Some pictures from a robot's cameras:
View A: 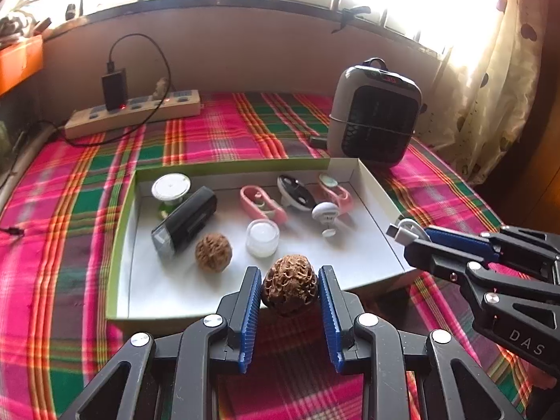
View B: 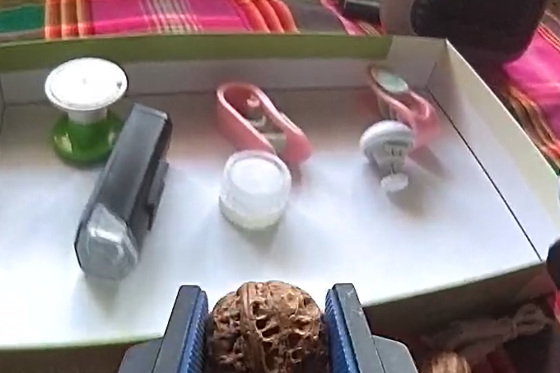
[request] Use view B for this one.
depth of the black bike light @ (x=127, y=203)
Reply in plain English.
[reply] Measured from the camera, the black bike light @ (x=127, y=203) is 16 cm away.
